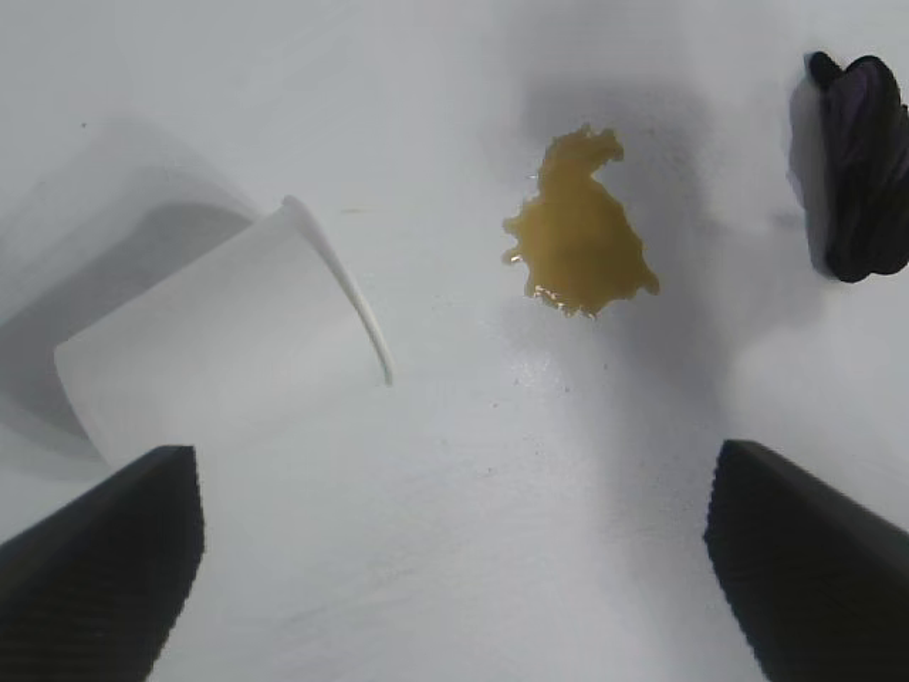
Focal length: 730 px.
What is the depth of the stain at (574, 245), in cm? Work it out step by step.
True size ≈ 7.2 cm
Endpoints: (548, 148), (593, 316)
Size in pixels = √((593 − 548)² + (316 − 148)²) = 174 px
Distance = focal length × true size ÷ size in pixels = 730 × 7.2 ÷ 174 = 30.2 cm
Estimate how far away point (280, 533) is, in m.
0.251
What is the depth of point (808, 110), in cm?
36.0
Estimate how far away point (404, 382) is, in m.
0.272
